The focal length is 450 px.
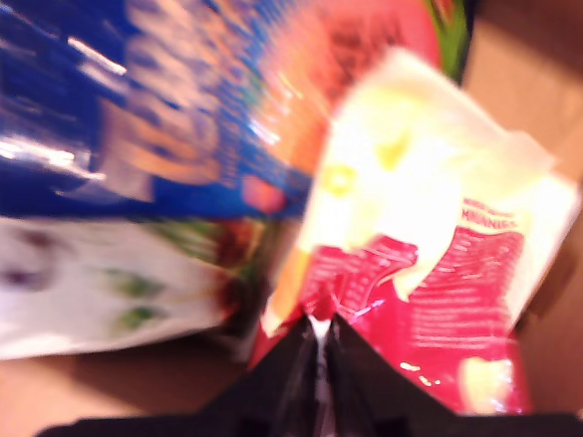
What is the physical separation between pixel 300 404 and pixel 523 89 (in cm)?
16.8

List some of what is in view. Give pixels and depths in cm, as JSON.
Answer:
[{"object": "white packet", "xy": [101, 286], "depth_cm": 14.4}]

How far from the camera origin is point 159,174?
0.455ft

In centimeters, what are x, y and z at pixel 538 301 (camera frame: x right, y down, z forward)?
(11.6, 3.9, 20.9)

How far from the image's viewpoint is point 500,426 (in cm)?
5.4

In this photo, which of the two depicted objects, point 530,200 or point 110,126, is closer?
point 110,126

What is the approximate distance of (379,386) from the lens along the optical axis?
0.286 feet

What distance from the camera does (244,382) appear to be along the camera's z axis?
91 mm

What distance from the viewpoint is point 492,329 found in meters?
0.151

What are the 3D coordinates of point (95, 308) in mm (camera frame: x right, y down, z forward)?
(-62, 29, 145)

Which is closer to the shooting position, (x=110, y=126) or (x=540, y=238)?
(x=110, y=126)

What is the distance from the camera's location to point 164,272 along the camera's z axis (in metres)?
0.152

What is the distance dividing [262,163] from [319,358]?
0.067m

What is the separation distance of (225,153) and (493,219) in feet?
0.333

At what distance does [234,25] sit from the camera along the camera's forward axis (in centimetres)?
13.8

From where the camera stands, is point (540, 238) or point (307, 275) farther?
point (540, 238)

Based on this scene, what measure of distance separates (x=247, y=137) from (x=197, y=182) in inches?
0.85

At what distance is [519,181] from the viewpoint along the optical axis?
17.2 centimetres
